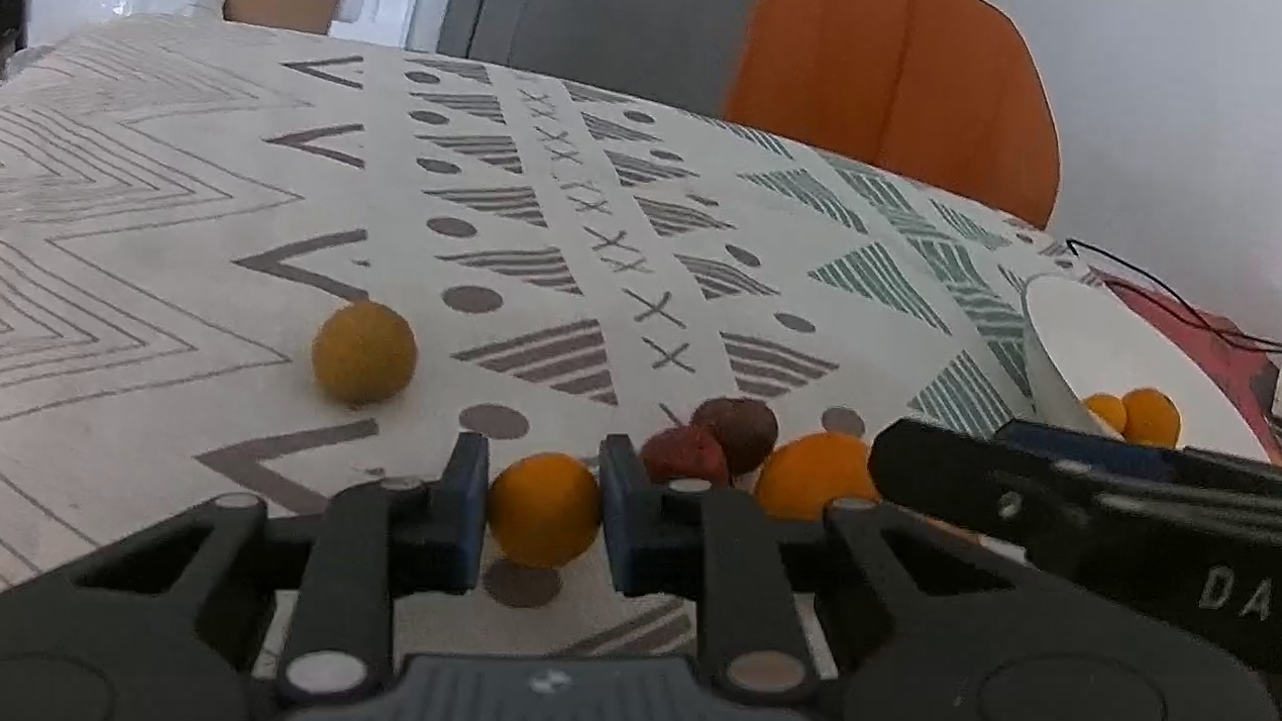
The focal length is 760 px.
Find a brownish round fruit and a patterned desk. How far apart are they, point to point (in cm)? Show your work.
Brownish round fruit: pixel (364, 353), depth ~ 18.3 cm
Patterned desk: pixel (51, 308), depth ~ 17.6 cm
Difference across the image ~ 9.3 cm
Depth difference = 18.3 - 17.6 = 0.7 cm
Straight-line distance = sqrt(difference across the image**2 + depth difference**2) = sqrt(9.3**2 + 0.7**2) = 9.3 cm
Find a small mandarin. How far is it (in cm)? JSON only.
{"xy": [543, 507], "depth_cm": 13.0}
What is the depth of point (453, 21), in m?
1.55
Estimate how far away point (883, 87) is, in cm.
74.3
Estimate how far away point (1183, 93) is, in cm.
75.7
